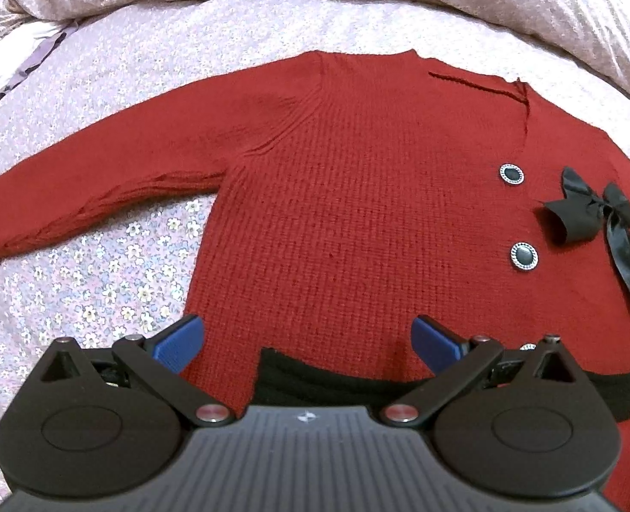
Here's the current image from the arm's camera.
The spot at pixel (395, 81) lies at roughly 269 mm from the camera.
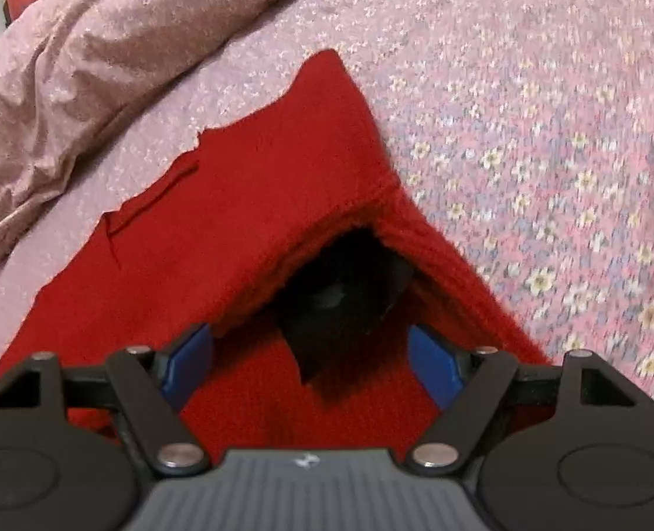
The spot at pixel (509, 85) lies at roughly 214 mm from the camera.
